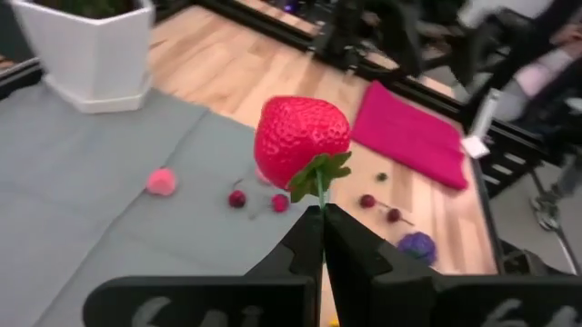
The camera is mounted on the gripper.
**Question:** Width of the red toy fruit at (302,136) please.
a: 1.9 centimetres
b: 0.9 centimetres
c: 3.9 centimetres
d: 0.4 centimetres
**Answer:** c

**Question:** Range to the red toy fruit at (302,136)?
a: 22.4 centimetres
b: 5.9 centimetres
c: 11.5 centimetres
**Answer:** c

